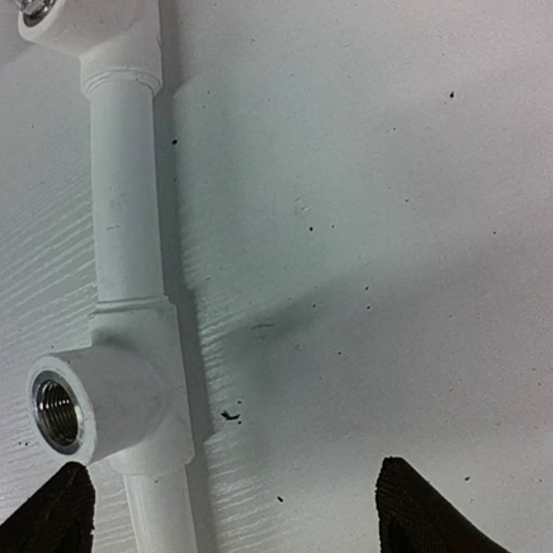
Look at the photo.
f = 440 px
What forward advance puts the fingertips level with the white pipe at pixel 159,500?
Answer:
~3.1 centimetres.
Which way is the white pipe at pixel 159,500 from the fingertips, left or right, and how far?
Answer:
Left 3.1 centimetres.
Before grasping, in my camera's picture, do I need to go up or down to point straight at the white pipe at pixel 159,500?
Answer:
Down.
